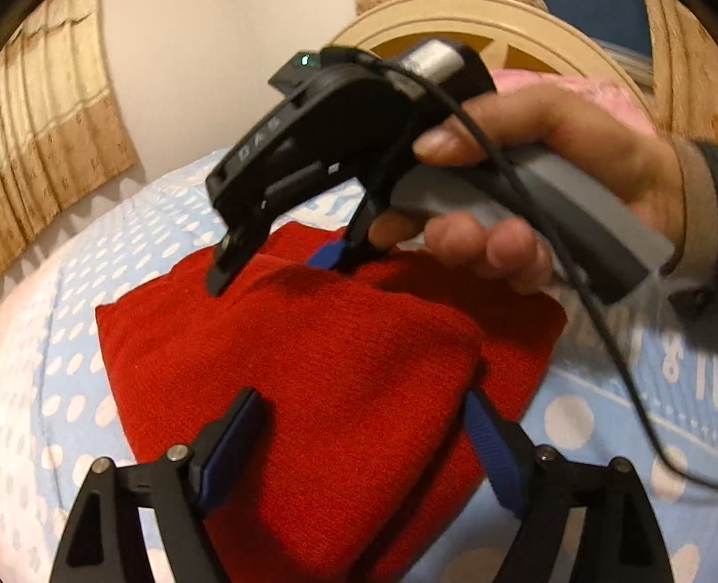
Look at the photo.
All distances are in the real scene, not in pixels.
The estimated distance from the spot at (562,227) to the spot at (430,168) is 0.058 m.
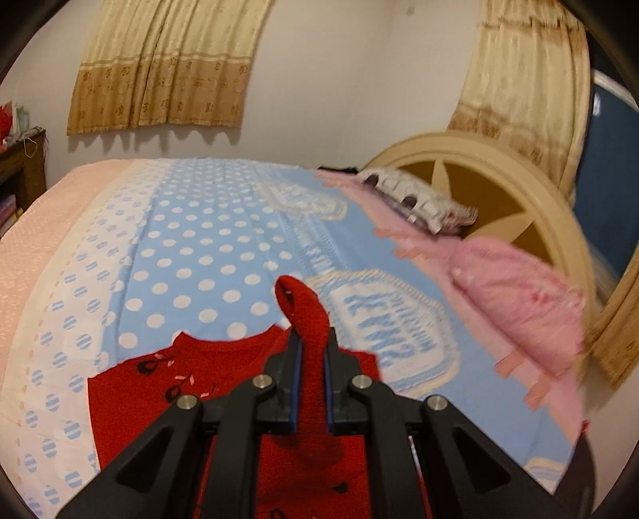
The estimated distance from the spot at (288,125) to the spot at (153,103) is 1.149 m.
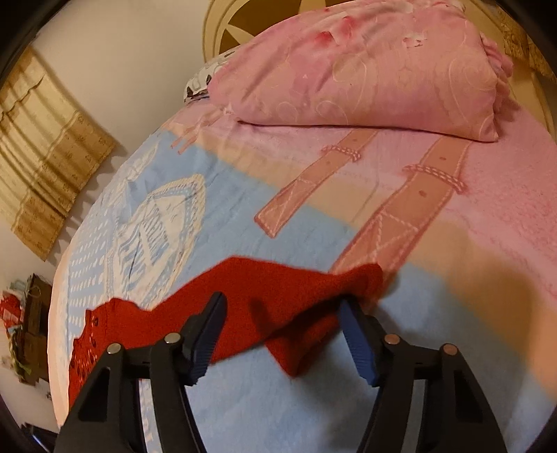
The estimated distance from the spot at (162,311) to the spot at (394,164) is 0.298 m.
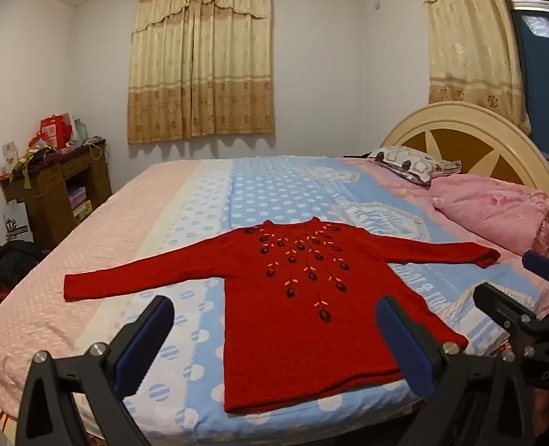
The estimated distance from the spot at (99,95) to the spot at (170,108) is 0.931 m.
